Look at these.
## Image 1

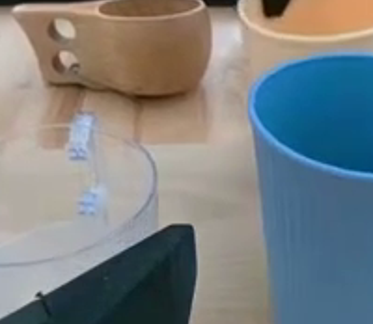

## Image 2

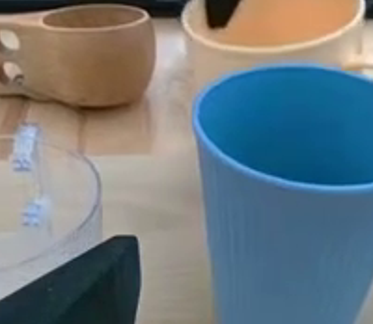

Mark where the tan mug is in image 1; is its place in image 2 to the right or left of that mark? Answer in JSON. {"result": "left"}
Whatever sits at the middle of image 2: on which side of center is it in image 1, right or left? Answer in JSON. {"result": "right"}
